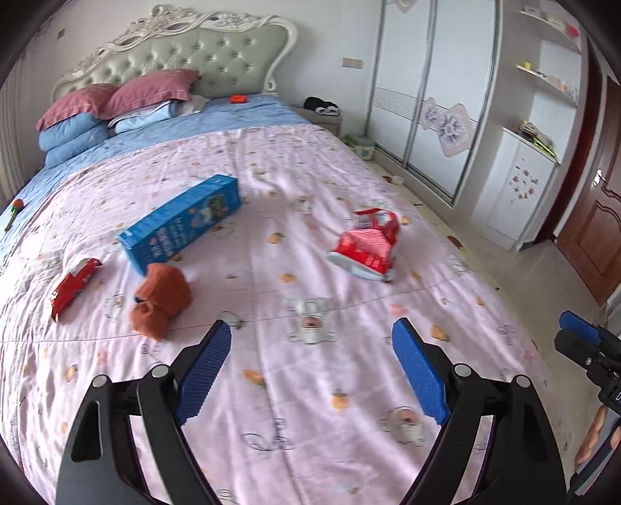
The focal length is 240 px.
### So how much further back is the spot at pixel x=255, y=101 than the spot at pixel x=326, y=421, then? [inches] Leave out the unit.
41.6

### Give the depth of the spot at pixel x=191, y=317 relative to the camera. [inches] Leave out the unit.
7.9

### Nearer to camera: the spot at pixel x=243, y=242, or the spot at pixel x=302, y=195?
spot at pixel x=243, y=242

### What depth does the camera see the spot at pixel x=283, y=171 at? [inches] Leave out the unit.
17.0

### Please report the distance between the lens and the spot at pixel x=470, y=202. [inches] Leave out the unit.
50.0

